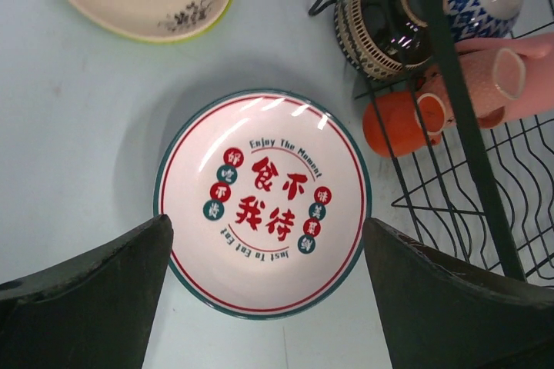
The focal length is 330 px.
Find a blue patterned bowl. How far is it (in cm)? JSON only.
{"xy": [482, 18], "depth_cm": 34.3}
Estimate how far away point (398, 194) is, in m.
0.377
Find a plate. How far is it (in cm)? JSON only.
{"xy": [261, 187], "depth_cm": 30.4}
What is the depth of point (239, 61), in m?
0.316
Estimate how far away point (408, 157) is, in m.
0.373
